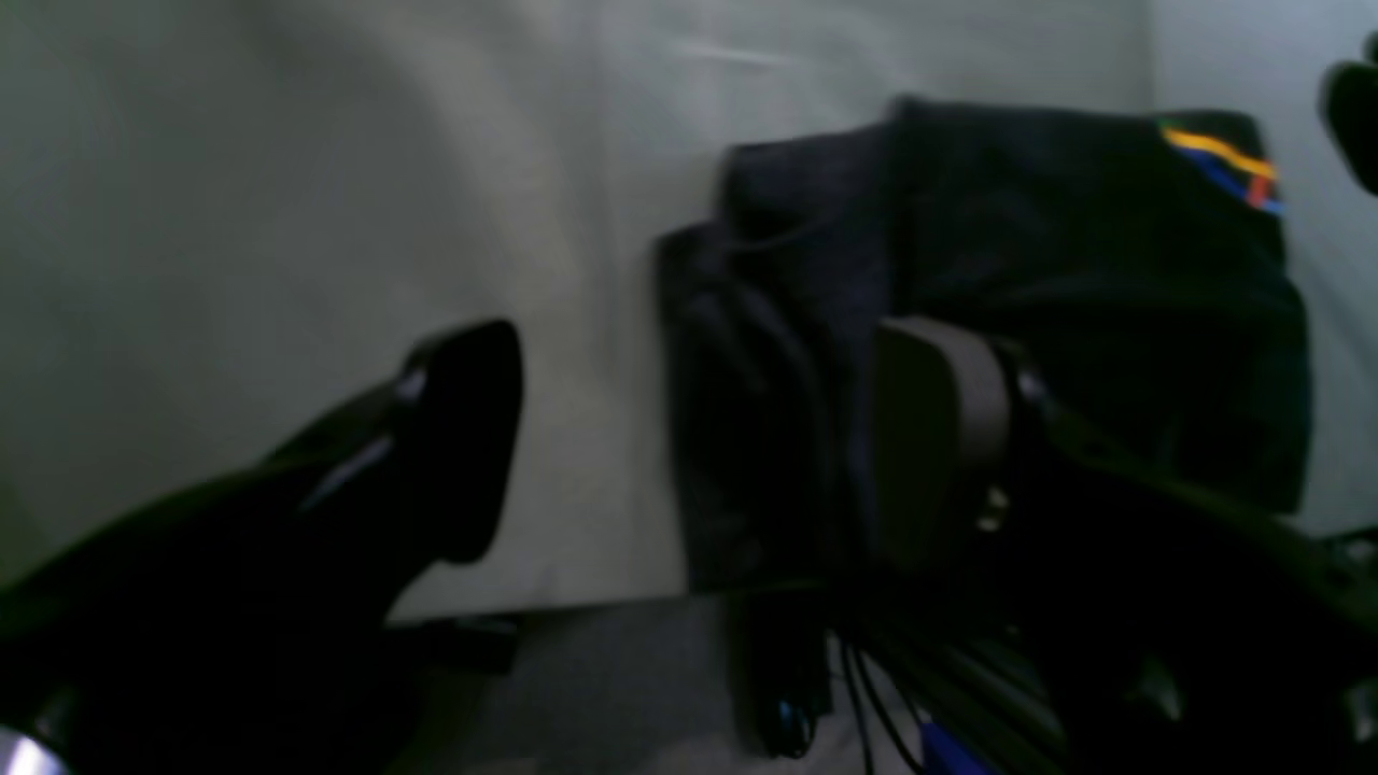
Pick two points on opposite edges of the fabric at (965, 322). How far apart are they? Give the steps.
Actual size: about 25.6 cm
Edge pixels: (669, 361), (1287, 280)
Size in the image = sqrt((1287 - 669)^2 + (361 - 280)^2) = 623 px
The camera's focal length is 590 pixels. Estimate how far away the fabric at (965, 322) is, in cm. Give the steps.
Depth = focal length * actual size / size in the image = 590 * 25.6 / 623 = 24.2 cm
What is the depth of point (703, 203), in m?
0.229
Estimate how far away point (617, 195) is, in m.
0.222
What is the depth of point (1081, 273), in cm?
22.1
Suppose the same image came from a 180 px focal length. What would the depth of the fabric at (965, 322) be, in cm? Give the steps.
Depth = focal length * actual size / size in the image = 180 * 25.6 / 623 = 7.4 cm
